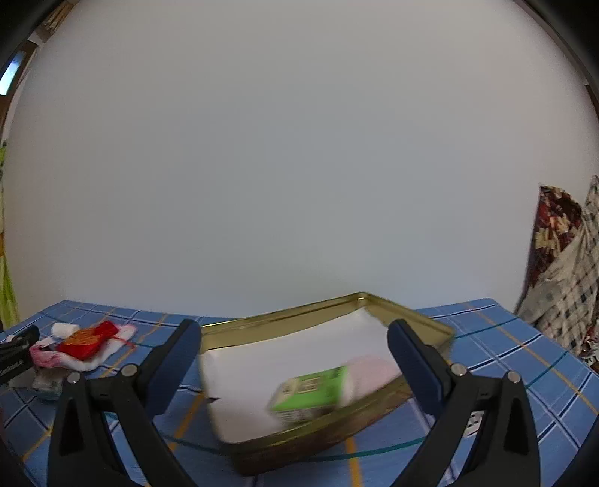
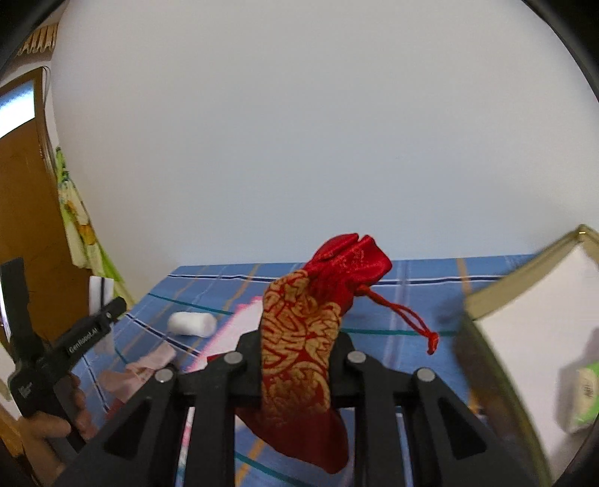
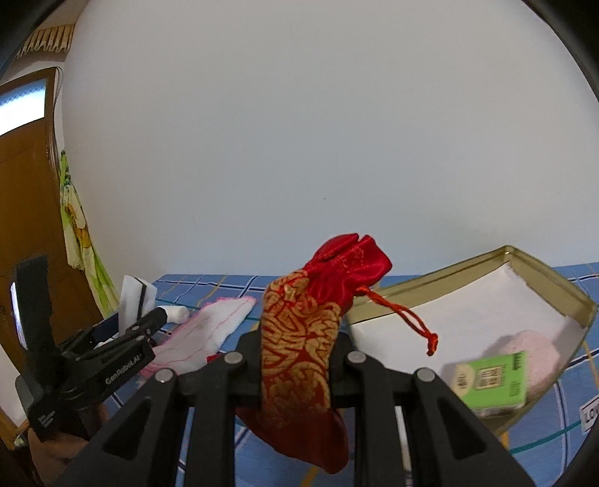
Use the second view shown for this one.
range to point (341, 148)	12.1 inches
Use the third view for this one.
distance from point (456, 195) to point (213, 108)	17.3 inches
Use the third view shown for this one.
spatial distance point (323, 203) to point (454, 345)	11.1 inches
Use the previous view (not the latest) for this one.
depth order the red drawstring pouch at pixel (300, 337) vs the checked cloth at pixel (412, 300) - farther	the checked cloth
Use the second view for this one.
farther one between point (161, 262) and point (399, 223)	point (161, 262)
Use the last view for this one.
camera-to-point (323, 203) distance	14.3 inches
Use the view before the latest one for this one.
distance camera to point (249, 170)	15.0 inches
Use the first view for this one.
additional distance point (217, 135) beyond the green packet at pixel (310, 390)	7.0 inches
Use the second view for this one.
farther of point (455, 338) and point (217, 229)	point (217, 229)
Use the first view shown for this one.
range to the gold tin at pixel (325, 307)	14.6 inches
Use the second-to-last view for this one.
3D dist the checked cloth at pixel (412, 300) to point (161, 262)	25.9 inches
